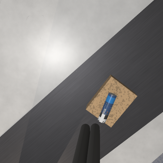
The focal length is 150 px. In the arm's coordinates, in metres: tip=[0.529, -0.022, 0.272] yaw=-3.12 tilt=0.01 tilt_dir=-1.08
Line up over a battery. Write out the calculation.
Battery: at (107, 107)
Spot straight below the gripper: (97, 79)
Error right in the image ≈ 0.019 m
Error up in the image ≈ -0.052 m
Image right, in the arm's axes = (cos(yaw), sin(yaw)) = (cos(-3.12), sin(-3.12)) = (-1.000, -0.022)
Image up, in the arm's axes = (-sin(yaw), cos(yaw)) = (0.022, -1.000)
Move = error right · image right + error up · image up = 0.019 · (-1.000, -0.022) + (-0.052) · (0.022, -1.000) = (-0.020, 0.052) m
Goal = tip + move = (0.529, -0.022) + (-0.020, 0.052) = (0.509, 0.030) m
Distance to move = √((-0.020)² + 0.052²) = 0.056 m
Lined up to begin with (within 0.02 m)? 0.056 ≥ 0.02, so no
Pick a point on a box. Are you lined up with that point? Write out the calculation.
Box: at (118, 103)
Spot straight below the gripper: (97, 79)
Error right in the image ≈ 0.045 m
Error up in the image ≈ -0.051 m
Image right, in the arm's axes = (cos(yaw), sin(yaw)) = (cos(-3.12), sin(-3.12)) = (-1.000, -0.022)
Image up, in the arm's axes = (-sin(yaw), cos(yaw)) = (0.022, -1.000)
Move = error right · image right + error up · image up = 0.045 · (-1.000, -0.022) + (-0.051) · (0.022, -1.000) = (-0.046, 0.050) m
Goal = tip + move = (0.529, -0.022) + (-0.046, 0.050) = (0.483, 0.028) m
Distance to move = √((-0.046)² + 0.050²) = 0.068 m
Lined up (within 0.02 m)? 0.068 ≥ 0.02, so no
